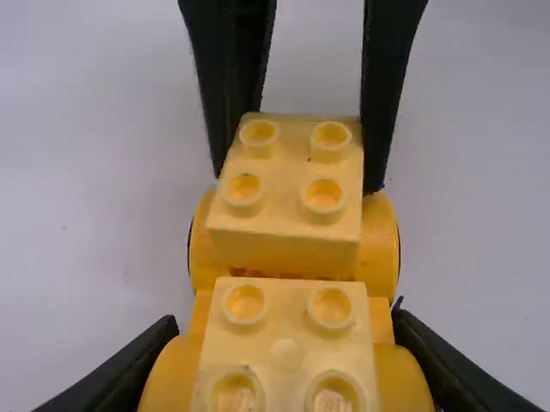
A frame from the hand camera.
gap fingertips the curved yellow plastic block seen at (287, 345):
3.3 cm
